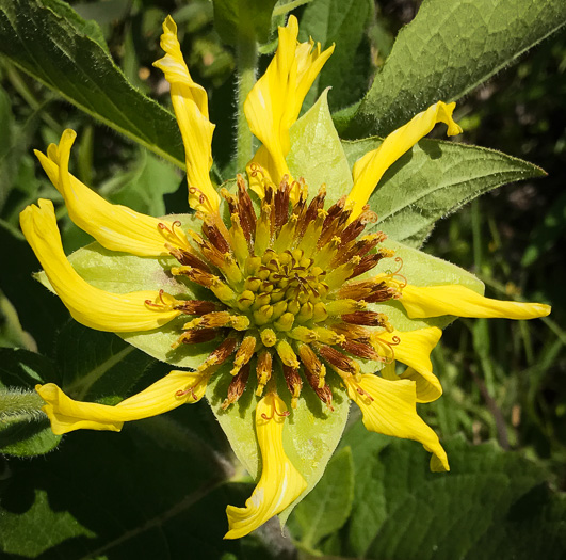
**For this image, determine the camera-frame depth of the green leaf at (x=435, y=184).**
About 11.3 centimetres from the camera.

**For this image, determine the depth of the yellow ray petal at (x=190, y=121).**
About 10.8 centimetres from the camera.

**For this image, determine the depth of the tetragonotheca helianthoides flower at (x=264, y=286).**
About 10.7 centimetres from the camera.

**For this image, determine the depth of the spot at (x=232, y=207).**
About 10.7 centimetres from the camera.

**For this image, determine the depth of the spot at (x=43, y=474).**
About 13.2 centimetres from the camera.

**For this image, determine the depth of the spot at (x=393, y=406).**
About 10.6 centimetres from the camera.

